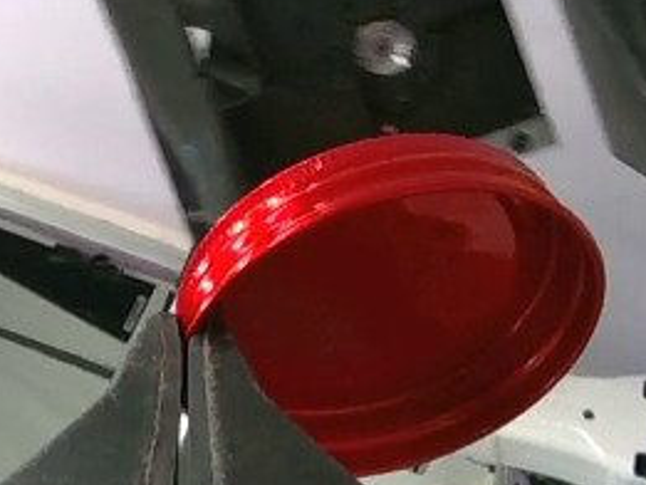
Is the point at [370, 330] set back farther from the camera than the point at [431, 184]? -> yes
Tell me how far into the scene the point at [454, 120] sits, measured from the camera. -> approx. 11.4 inches
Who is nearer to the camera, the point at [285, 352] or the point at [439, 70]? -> the point at [285, 352]
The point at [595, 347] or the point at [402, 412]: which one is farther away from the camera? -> the point at [595, 347]
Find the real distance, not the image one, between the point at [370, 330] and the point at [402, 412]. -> approx. 0.7 inches
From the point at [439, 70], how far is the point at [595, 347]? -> approx. 28.5 inches
